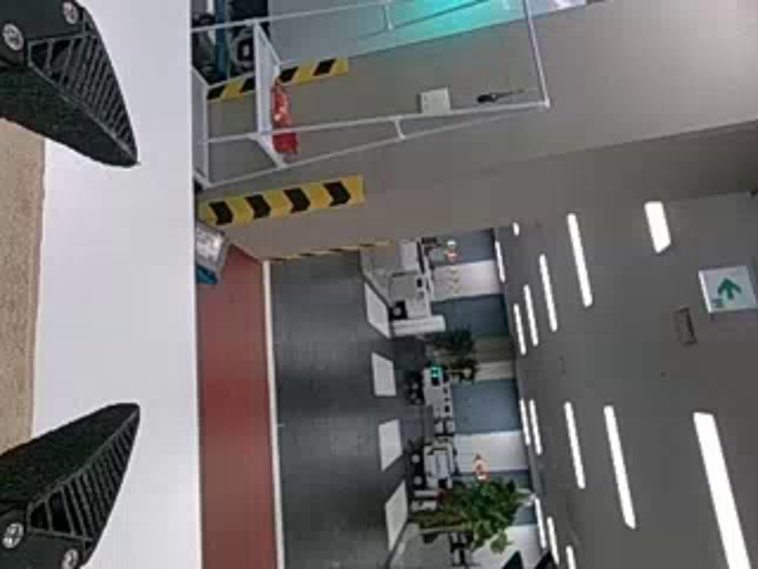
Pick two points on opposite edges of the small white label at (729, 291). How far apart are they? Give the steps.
Actual size ≈ 22.4 cm
Opposite edges: (727, 269), (731, 312)
Apparent size = sqrt((731 - 727)^2 + (312 - 269)^2) = 43 px
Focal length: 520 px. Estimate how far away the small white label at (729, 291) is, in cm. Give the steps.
Distance = focal length * actual size / apparent size = 520 * 22.4 / 43 = 270.9 cm
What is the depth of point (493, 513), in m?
8.327
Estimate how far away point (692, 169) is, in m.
2.288
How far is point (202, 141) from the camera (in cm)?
243.0
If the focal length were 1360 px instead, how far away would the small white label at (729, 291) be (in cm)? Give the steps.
Distance = focal length * actual size / apparent size = 1360 * 22.4 / 43 = 708.5 cm
